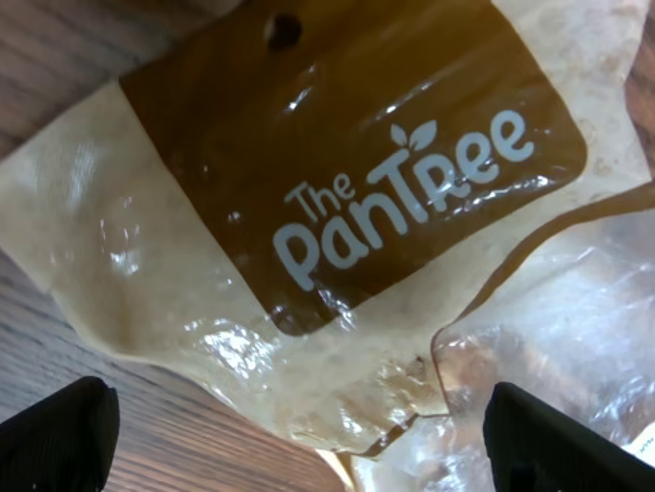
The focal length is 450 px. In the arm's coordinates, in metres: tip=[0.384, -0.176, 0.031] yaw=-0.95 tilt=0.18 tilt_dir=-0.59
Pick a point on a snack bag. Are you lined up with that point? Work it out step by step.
Snack bag: at (330, 219)
Where the gripper would land: (269, 313)
Offset right in the picture ≈ 0.009 m
Offset up in the picture ≈ 0.039 m
Picture right, in the arm's axes = (cos(yaw), sin(yaw)) = (cos(-0.95), sin(-0.95)) = (0.582, -0.813)
Picture up, in the arm's axes = (-sin(yaw), cos(yaw)) = (0.813, 0.582)
Move = offset right × picture right + offset up × picture up = 0.009 × (0.582, -0.813) + 0.039 × (0.813, 0.582) = (0.037, 0.015) m
New position = tip + move = (0.384, -0.176) + (0.037, 0.015) = (0.421, -0.161) m
Distance to move = √(0.037² + 0.015²) = 0.040 m
Lined up (within 0.02 m)? 0.040 ≥ 0.02, so no
